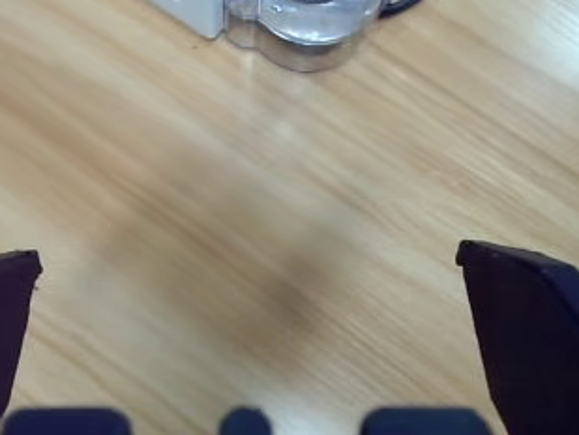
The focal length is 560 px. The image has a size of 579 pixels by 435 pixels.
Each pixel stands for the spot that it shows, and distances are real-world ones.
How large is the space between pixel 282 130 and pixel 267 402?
14.3 centimetres

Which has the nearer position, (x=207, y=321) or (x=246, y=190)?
(x=207, y=321)

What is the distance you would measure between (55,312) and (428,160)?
21.0 cm

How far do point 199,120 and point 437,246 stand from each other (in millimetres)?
142

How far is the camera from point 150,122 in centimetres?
30.1

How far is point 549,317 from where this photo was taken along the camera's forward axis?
0.093 meters

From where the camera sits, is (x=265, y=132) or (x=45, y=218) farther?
(x=265, y=132)

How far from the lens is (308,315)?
279 millimetres

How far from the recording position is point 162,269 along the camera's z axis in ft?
0.914

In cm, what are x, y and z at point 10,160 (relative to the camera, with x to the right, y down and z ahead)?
(-14.6, -3.0, 28.7)

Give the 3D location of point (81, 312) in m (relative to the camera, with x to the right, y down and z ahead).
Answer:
(-0.104, 0.047, 0.268)

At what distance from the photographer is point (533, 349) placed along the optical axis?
97mm

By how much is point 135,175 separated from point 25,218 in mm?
61

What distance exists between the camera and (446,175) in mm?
308

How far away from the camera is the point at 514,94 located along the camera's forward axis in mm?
325

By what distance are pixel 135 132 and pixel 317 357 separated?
15.2 cm

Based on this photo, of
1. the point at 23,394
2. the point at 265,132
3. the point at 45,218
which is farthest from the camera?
the point at 265,132

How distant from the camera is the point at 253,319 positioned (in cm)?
27.6

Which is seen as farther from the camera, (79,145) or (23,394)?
(79,145)

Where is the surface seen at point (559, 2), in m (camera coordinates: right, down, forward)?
(0.152, -0.120, 0.344)

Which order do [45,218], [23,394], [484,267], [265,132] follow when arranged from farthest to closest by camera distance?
[265,132] → [45,218] → [23,394] → [484,267]

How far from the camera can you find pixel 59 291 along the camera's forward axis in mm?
270
